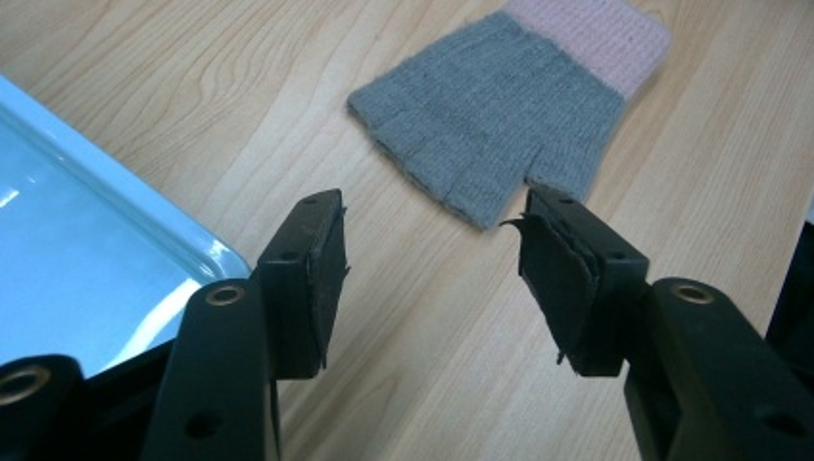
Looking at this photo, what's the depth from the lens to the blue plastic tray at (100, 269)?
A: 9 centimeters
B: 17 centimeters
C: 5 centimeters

B

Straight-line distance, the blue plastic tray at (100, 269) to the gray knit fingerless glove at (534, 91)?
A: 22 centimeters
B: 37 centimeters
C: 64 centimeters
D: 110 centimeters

A

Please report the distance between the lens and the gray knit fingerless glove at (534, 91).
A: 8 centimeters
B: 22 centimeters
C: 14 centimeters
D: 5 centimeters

B

